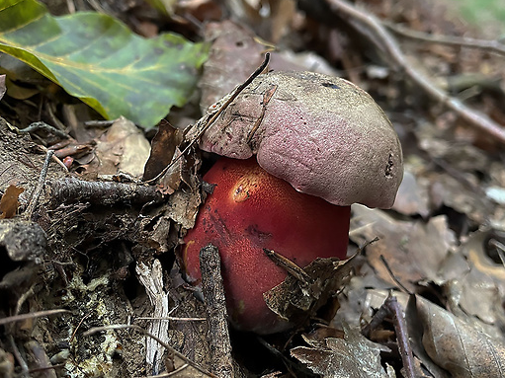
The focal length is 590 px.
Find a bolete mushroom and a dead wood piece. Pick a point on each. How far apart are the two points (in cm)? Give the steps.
Bolete mushroom: at (289, 182), depth ≈ 17.3 cm
Dead wood piece: at (102, 192), depth ≈ 18.5 cm
Offset across the image ≈ 5.7 cm
Depth offset = 18.5 - 17.3 = 1.2 cm
Distance = √(offset across the image² + depth offset²) = √(5.7² + 1.2²) = 5.8 cm
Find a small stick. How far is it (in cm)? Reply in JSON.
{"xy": [214, 115], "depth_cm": 18.6}
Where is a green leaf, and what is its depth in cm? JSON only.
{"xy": [81, 52], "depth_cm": 24.2}
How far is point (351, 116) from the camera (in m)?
0.17
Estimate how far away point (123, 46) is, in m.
0.26
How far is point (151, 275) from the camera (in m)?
0.19
